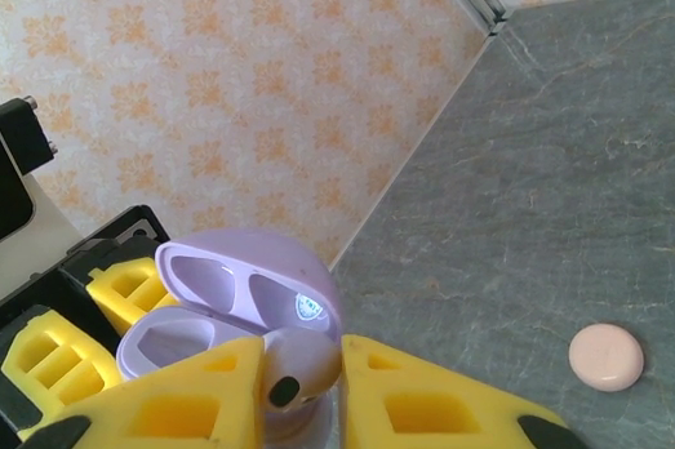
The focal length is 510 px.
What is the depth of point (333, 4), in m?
0.742
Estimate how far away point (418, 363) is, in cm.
7.9
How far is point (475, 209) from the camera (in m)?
0.579
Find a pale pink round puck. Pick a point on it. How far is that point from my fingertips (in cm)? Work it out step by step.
Where the fingertips would meet: pixel (304, 360), depth ≈ 9.3 cm
Pale pink round puck: pixel (604, 355), depth ≈ 36.8 cm
Forward = object depth − fingertip depth = 36.8 − 9.3 = 27.5 cm
Right of the fingertips ≈ 22.2 cm
Down from the fingertips ≈ 10.0 cm
Distance = √(forward² + right² + down²) = √(27.5² + 22.2² + 10.0²) = 36.7 cm
